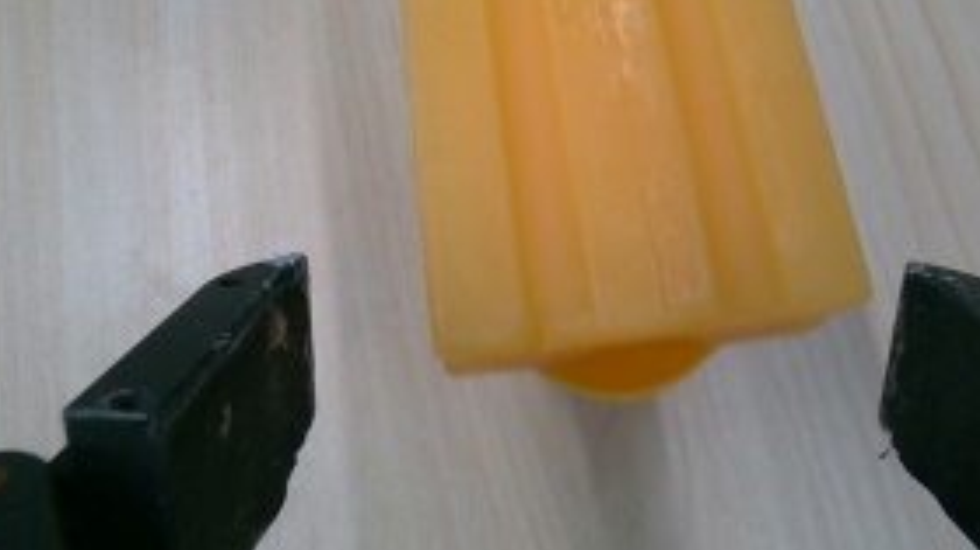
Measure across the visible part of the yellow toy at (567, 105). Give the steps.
Physical span ≈ 6.9 cm
Endpoints: (414, 119), (814, 83)
Span in the image = √((814 − 414)² + (119 − 83)²) = 402 px
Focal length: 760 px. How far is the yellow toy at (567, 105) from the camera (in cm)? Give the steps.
Distance = focal length × physical span ÷ span in the image = 760 × 6.9 ÷ 402 = 13.0 cm
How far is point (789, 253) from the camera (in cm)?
12.2
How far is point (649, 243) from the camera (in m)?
0.122
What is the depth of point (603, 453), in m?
0.195
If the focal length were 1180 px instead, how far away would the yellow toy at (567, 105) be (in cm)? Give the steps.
Distance = focal length × physical span ÷ span in the image = 1180 × 6.9 ÷ 402 = 20.3 cm
